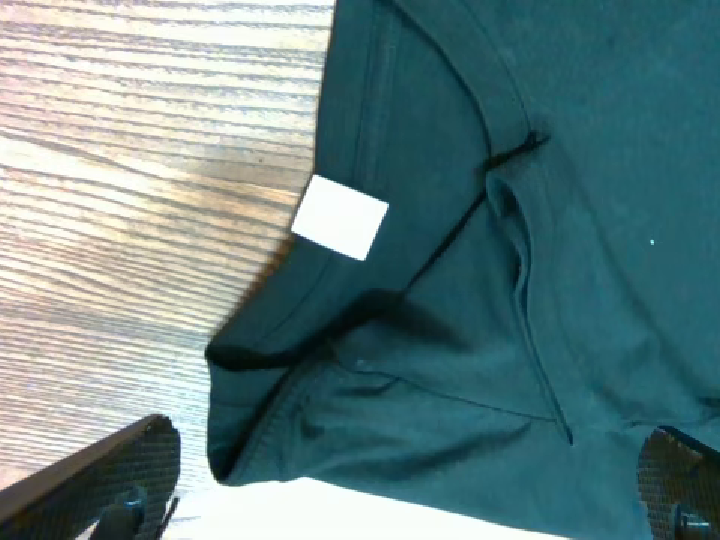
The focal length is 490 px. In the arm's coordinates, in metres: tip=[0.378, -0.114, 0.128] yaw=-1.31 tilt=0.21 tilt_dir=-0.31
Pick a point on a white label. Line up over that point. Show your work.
White label: at (339, 216)
Spot straight below the gripper: (378, 262)
Error right in the image ≈ -0.017 m
Error up in the image ≈ 0.022 m
Image right, in the arm's axes = (cos(yaw), sin(yaw)) = (cos(-1.31), sin(-1.31)) = (0.258, -0.966)
Image up, in the arm's axes = (-sin(yaw), cos(yaw)) = (0.966, 0.258)
Move = error right * image right + error up * image up = -0.017 * (0.258, -0.966) + 0.022 * (0.966, 0.258) = (0.017, 0.022) m
Goal = tip + move = (0.378, -0.114) + (0.017, 0.022) = (0.395, -0.092) m
Length of the move = sqrt(0.017^2 + 0.022^2) = 0.028 m
Lined up already (within 0.02 m)? 0.028 >= 0.02, so no
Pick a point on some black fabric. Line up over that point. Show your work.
Black fabric: at (618, 282)
Spot straight below the gripper: (378, 262)
Error right in the image ≈ 0.117 m
Error up in the image ≈ -0.012 m
Image right, in the arm's axes = (cos(yaw), sin(yaw)) = (cos(-1.31), sin(-1.31)) = (0.258, -0.966)
Image up, in the arm's axes = (-sin(yaw), cos(yaw)) = (0.966, 0.258)
Move = error right * image right + error up * image up = 0.117 * (0.258, -0.966) + (-0.012) * (0.966, 0.258) = (0.019, -0.116) m
Goal = tip + move = (0.378, -0.114) + (0.019, -0.116) = (0.397, -0.230) m
Length of the move = sqrt(0.019^2 + (-0.116)^2) = 0.118 m
Lined up already (within 0.02 m)? 0.118 >= 0.02, so no
